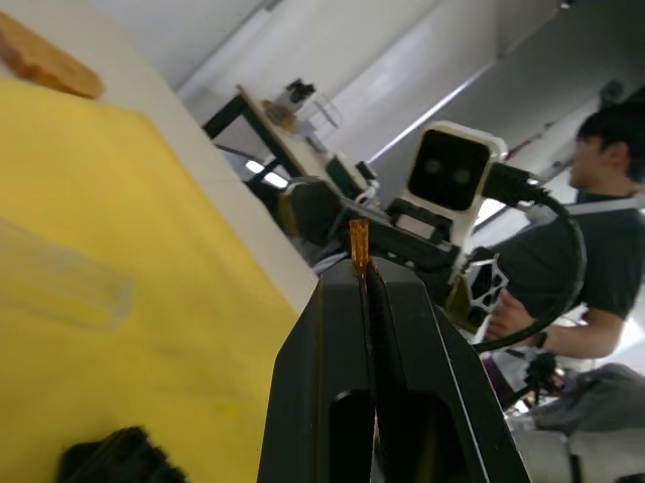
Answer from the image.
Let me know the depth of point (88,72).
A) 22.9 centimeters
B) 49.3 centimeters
B
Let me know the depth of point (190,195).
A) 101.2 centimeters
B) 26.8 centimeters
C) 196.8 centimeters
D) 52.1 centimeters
D
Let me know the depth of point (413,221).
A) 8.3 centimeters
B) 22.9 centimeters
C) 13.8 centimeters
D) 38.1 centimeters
B
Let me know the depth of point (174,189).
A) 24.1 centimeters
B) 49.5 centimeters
B
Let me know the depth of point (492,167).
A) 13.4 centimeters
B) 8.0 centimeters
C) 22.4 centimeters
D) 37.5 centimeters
C
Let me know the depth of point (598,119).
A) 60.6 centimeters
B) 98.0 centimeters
B
